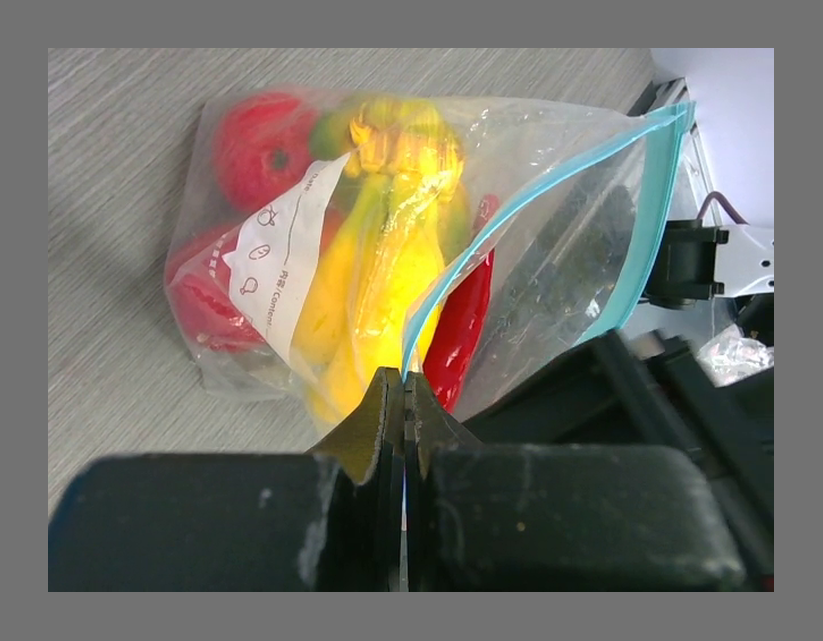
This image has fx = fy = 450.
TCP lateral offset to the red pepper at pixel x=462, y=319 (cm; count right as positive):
+3.3
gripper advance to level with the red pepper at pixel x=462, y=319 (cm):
8.2
